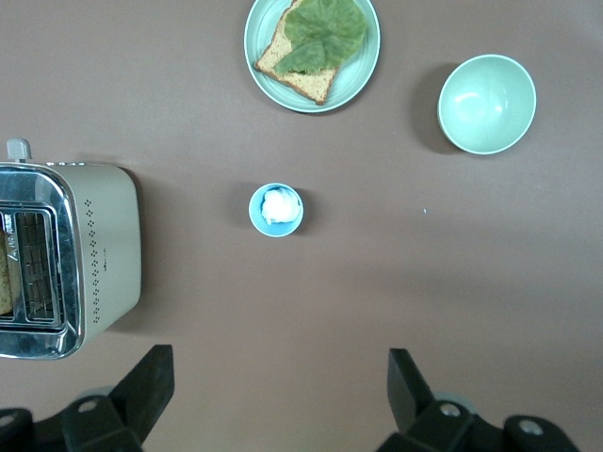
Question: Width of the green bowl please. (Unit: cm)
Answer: 13.1

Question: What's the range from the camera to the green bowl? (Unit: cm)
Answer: 54.5

